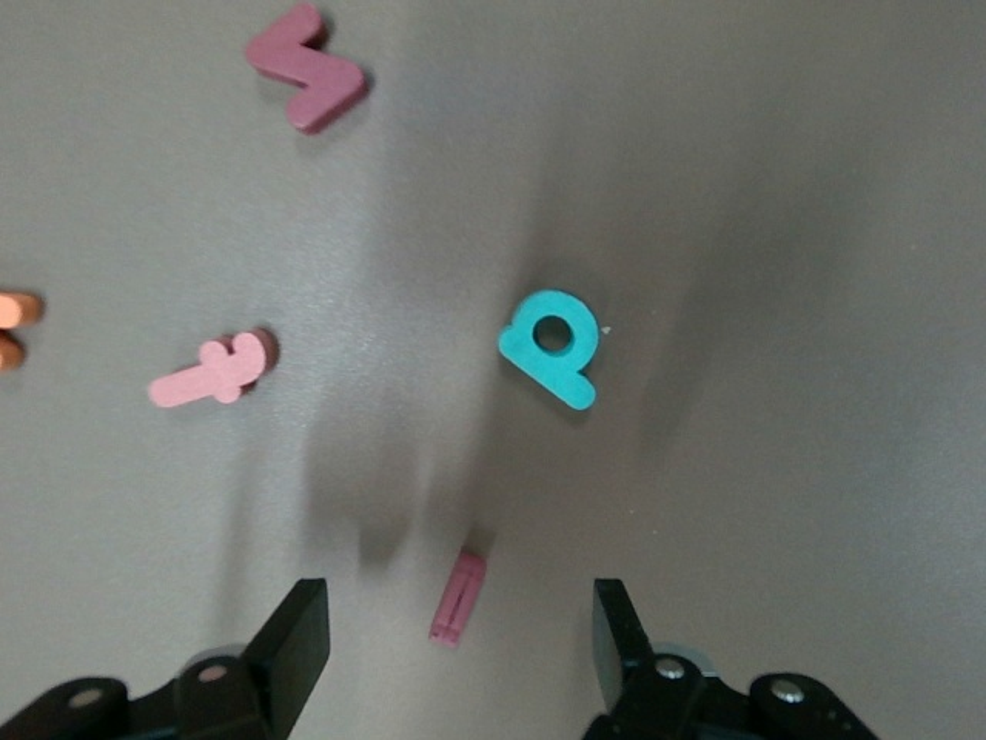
To align with the gripper, the dark red letter near (305, 68) must be shifted in the image frame to the right.
In the image, the sideways direction toward the pink t-like letter near (213, 372) for the gripper is left.
The pink t-like letter near (213, 372) is the target; the vertical direction the dark red letter near (305, 68) needs to travel in the image is down.
